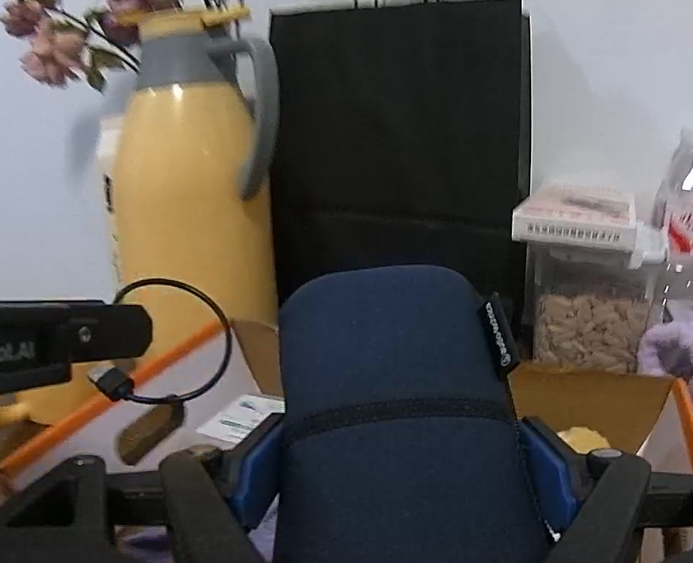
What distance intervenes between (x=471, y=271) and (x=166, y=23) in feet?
1.089

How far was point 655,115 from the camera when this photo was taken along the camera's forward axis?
0.461 m

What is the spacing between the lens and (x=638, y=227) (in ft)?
1.314

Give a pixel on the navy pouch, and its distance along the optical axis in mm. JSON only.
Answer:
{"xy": [398, 391], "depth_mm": 128}

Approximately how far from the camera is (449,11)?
414 millimetres

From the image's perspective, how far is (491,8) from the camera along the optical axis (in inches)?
15.43

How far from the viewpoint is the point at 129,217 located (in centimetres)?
41.7

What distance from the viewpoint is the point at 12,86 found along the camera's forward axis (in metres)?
0.823

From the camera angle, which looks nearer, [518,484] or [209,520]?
[209,520]

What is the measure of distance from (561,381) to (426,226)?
0.672 feet

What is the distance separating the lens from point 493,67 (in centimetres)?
40.8

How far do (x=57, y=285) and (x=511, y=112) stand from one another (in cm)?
83.5

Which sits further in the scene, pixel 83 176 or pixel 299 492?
pixel 83 176

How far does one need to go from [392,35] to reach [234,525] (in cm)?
45.6

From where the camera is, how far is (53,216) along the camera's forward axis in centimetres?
85.4

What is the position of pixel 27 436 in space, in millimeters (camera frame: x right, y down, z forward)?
(-261, 122, 376)

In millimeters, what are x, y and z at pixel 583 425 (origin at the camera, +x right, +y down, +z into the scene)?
(151, 93, 322)

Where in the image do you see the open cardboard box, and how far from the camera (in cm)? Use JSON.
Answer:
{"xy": [596, 406], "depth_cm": 31.4}

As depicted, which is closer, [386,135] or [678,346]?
[678,346]
